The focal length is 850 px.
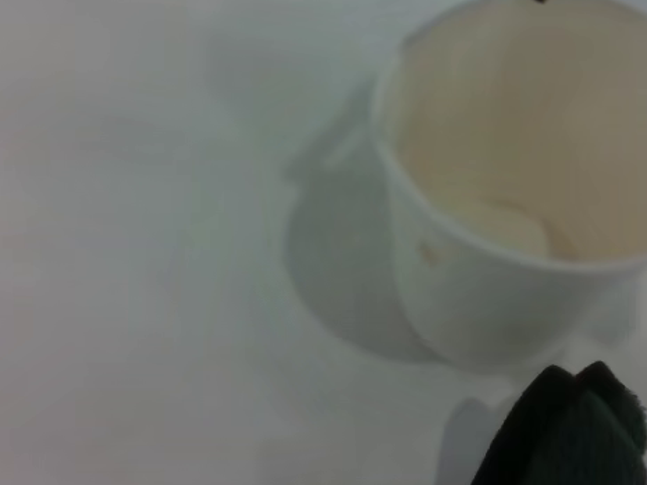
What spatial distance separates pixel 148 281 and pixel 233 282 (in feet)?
0.079

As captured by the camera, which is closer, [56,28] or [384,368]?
[384,368]

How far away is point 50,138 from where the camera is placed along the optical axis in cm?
26.4

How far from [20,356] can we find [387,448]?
0.101 m

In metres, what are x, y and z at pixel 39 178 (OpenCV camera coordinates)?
(-0.085, -0.019, 0.257)

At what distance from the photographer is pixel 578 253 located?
242mm

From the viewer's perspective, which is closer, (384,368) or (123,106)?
(384,368)

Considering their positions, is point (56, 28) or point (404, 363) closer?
point (404, 363)

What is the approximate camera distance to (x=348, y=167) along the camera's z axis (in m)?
0.261

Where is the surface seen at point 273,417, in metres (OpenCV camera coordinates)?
(-0.013, 0.046, 0.224)

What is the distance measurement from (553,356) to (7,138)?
0.574 ft

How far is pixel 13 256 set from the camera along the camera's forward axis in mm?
245

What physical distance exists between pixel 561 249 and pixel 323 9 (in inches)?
4.63

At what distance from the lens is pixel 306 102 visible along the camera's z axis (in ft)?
0.895

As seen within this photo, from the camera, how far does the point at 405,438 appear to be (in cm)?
22.2

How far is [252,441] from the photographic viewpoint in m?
0.221

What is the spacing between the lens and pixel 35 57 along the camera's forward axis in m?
0.279

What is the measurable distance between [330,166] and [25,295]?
3.78 inches

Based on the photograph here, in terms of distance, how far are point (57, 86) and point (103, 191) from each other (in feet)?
0.142

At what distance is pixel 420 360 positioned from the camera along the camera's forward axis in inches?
9.14

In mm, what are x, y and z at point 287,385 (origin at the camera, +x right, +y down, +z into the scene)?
(-10, 39, 228)
